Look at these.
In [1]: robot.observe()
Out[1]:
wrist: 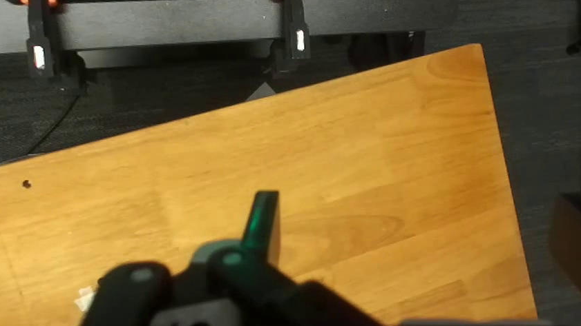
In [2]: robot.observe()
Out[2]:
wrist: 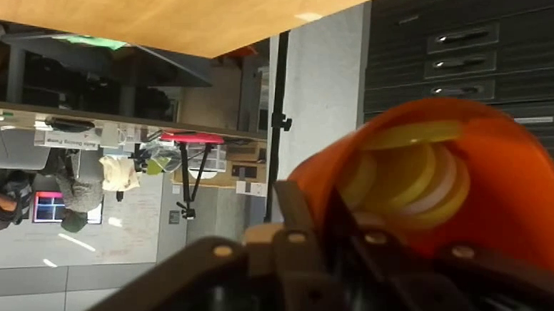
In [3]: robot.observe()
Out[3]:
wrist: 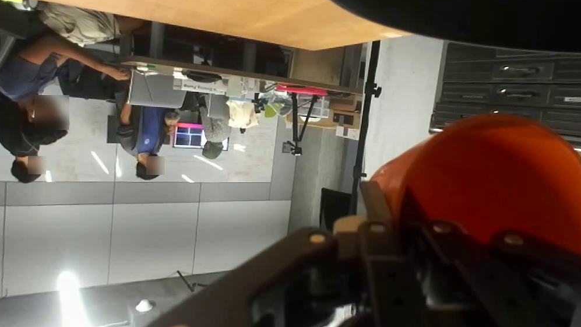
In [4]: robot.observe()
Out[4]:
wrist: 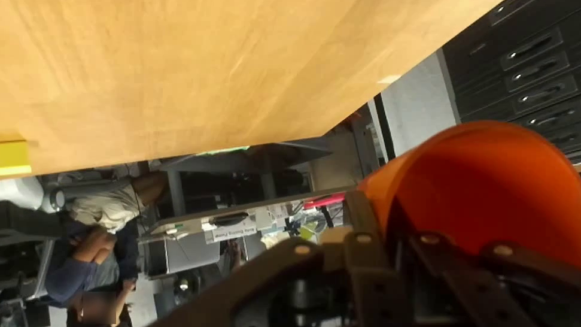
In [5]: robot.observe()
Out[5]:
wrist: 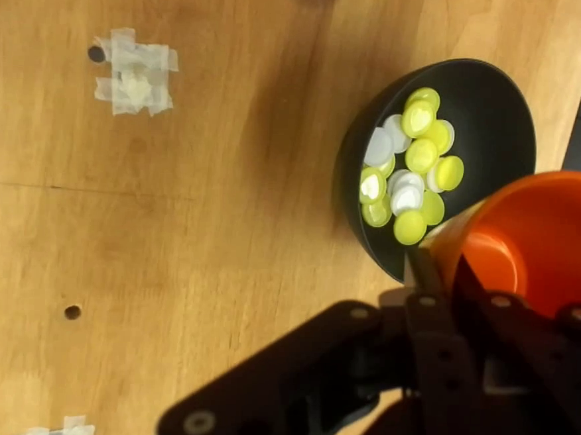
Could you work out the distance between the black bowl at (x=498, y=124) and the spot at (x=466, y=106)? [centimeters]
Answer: 3 centimeters
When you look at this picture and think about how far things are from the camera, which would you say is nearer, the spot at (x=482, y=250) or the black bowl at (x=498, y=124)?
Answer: the spot at (x=482, y=250)
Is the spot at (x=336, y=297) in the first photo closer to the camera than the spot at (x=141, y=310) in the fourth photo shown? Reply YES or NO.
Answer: YES
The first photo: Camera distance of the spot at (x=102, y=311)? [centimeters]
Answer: 10 centimeters
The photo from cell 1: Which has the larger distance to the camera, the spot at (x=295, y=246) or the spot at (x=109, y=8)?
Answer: the spot at (x=295, y=246)
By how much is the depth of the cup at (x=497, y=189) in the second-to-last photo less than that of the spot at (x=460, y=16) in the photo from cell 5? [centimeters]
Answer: 20 centimeters
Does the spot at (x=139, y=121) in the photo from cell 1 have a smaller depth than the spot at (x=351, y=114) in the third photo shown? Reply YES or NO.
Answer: YES
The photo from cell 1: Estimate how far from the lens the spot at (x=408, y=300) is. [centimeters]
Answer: 65 centimeters
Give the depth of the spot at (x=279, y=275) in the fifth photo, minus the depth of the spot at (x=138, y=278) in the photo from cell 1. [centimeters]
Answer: 28 centimeters
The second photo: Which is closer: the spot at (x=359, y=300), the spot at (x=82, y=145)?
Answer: the spot at (x=359, y=300)
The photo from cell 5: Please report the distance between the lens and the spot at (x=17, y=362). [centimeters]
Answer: 32 centimeters
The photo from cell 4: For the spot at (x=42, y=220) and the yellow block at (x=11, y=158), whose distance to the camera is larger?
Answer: the spot at (x=42, y=220)
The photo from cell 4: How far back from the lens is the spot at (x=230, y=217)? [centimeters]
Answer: 246 centimeters
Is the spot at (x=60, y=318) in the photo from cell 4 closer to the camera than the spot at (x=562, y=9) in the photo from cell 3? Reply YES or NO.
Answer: NO
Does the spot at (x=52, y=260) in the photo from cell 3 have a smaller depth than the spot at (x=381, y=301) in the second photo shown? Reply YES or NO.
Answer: NO
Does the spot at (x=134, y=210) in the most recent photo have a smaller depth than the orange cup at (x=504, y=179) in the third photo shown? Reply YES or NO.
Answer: NO
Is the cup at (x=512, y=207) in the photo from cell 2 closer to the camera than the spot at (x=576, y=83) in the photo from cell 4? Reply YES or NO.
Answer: YES
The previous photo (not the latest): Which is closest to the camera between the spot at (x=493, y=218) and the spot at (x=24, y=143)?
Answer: the spot at (x=493, y=218)
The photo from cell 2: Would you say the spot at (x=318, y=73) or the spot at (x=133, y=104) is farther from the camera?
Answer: the spot at (x=133, y=104)
